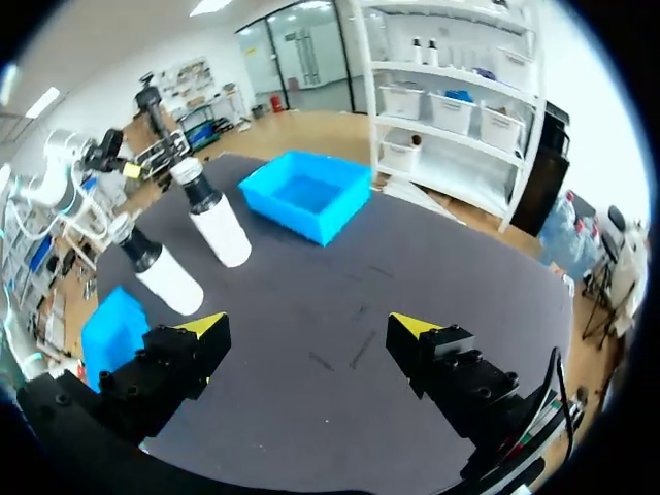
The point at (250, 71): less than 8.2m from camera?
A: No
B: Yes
B
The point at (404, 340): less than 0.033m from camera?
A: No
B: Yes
A
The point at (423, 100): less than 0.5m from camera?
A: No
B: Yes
A
